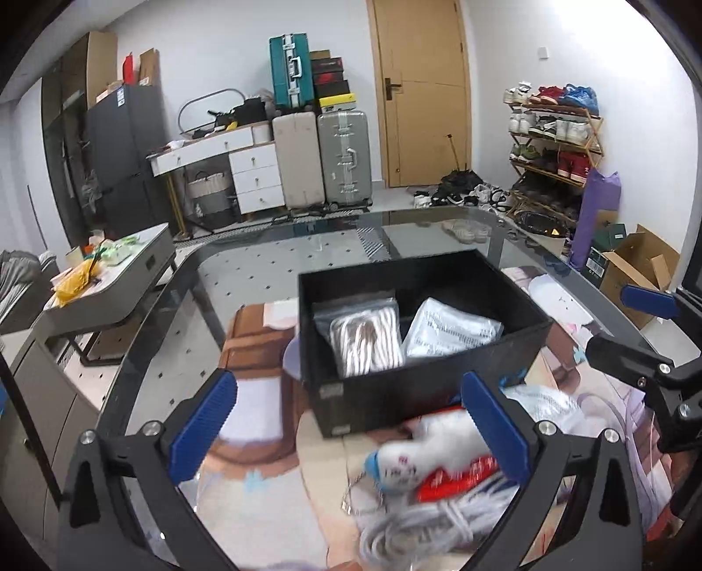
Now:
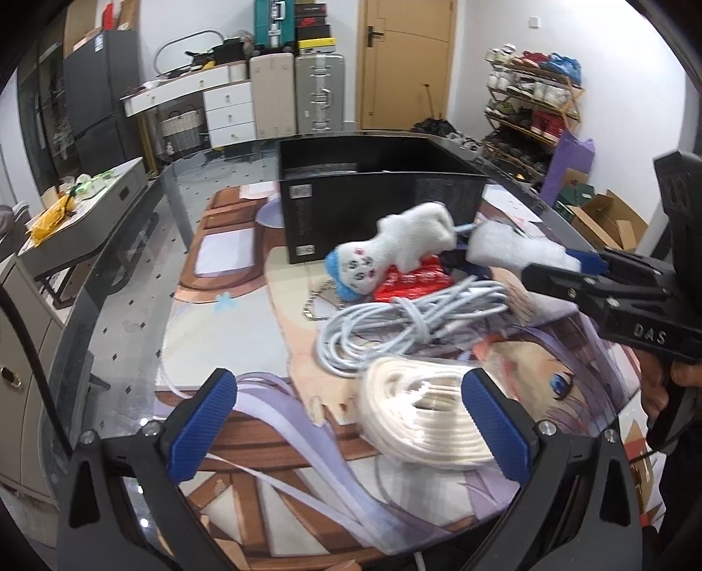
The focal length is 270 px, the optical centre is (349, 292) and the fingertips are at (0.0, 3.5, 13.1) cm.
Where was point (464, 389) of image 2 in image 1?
out of view
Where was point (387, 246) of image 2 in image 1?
[435, 457]
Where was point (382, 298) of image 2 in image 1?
[427, 495]
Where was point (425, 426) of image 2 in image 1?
out of view
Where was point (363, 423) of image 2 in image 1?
out of view
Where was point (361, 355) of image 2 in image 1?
[403, 555]
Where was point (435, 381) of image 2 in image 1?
out of view
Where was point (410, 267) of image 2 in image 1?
[459, 469]
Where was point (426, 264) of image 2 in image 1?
[476, 460]
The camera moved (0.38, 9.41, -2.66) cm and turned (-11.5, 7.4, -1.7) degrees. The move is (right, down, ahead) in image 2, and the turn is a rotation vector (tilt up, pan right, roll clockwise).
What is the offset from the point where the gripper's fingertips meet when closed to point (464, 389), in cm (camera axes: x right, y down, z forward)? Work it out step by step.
Same point in image 1: out of view, so can't triangulate
Depth: about 10.4 cm
Right of the camera: about 5.0 cm
Down from the camera: about 4.2 cm
Offset = (right, down, depth) - fingertips = (5.0, 4.2, 10.4) - (0.0, 3.5, 13.1) = (5.0, 0.7, -2.7) cm
Is that point where the fingertips would close? maybe
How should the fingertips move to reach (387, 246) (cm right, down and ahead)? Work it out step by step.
Same point in image 1: (435, 457)
Lens distortion: too large to triangulate
Depth: about 17.0 cm
Right of the camera = (x - centre x) * depth / focal length = (387 - 349) * 17.0 / 270 = 2.4 cm
Down from the camera = (y - centre y) * depth / focal length = (246 - 292) * 17.0 / 270 = -2.9 cm
Offset = (right, down, depth) - fingertips = (2.4, -2.9, 17.0) - (0.0, 3.5, 13.1) = (2.4, -6.4, 3.9) cm
Is that point where the fingertips would close? no
